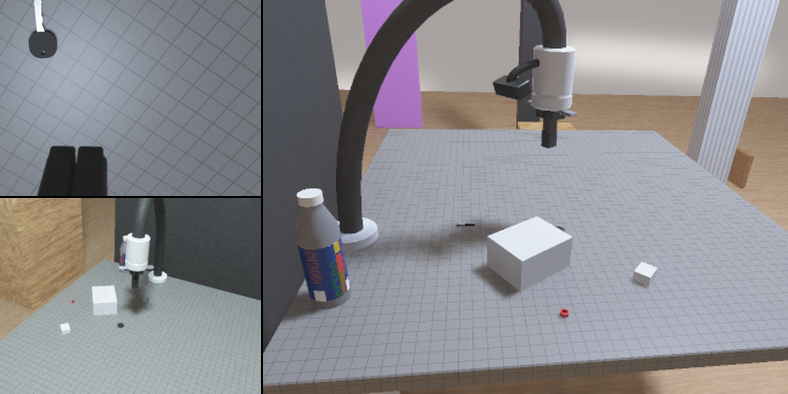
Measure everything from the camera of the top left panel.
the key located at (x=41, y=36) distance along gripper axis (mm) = 166
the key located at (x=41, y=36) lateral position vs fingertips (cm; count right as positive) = -4
